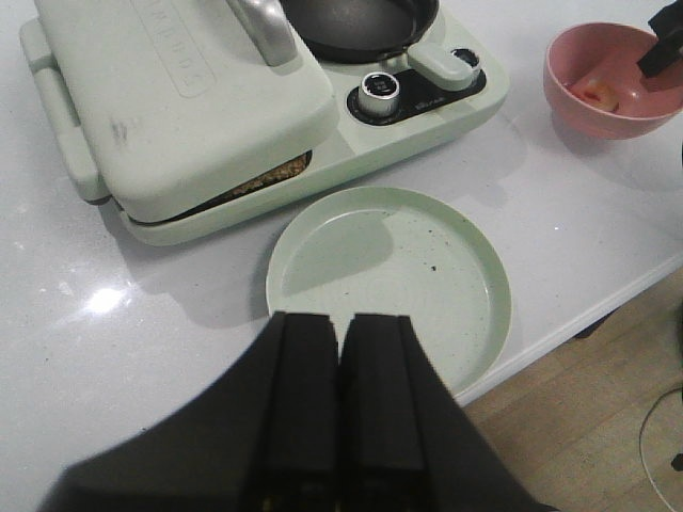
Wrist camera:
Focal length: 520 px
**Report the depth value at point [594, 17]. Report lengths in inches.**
around 24.9 inches

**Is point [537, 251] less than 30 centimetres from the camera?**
no

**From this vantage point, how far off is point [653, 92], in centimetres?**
around 52.1 centimetres

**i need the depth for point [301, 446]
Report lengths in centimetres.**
around 7.5 centimetres

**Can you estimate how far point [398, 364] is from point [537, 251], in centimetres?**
around 38.5 centimetres

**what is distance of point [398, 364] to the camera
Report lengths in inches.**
around 3.7 inches

